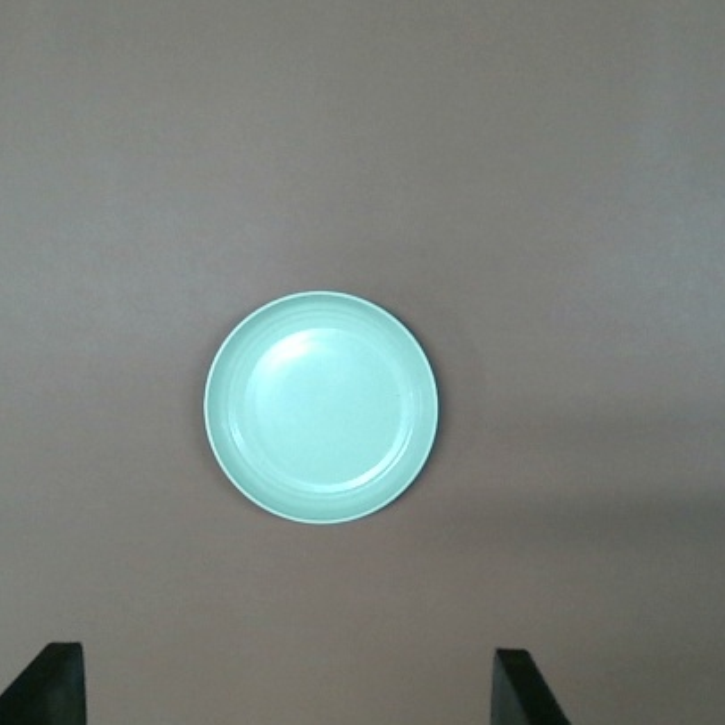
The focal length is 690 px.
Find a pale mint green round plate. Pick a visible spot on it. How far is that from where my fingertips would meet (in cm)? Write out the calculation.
Where the fingertips would meet: at (290, 683), depth ~ 16.4 cm
Pale mint green round plate: at (318, 406), depth ~ 61.0 cm
Ahead = object depth - fingertip depth = 61.0 - 16.4 = 44.6 cm
Right of the fingertips ~ -0.3 cm
Down from the fingertips ~ -7.6 cm
Total distance = sqrt(ahead**2 + right**2 + down**2) = sqrt(44.6**2 + (-0.3)**2 + (-7.6)**2) = 45.2 cm
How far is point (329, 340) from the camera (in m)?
0.60
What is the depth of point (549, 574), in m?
0.62
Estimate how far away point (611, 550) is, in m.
0.62
